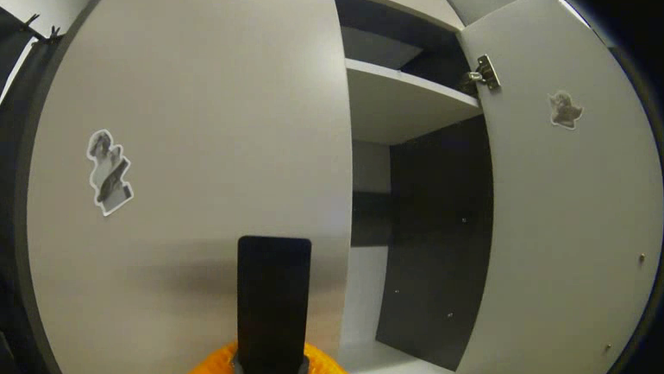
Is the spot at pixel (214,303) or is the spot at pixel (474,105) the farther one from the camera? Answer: The spot at pixel (474,105)
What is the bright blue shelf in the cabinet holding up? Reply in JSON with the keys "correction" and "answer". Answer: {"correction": "The shelf is whitish-grey, not bright blue.", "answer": "Nothing can be seen resting on it."}
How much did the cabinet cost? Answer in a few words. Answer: Can't tell from the photo.
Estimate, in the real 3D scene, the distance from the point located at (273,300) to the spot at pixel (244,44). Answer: 19.9 cm
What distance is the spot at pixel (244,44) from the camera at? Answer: 17.9 cm
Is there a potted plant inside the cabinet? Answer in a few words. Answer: No, there isn't.
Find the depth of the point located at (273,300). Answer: 11.0 cm
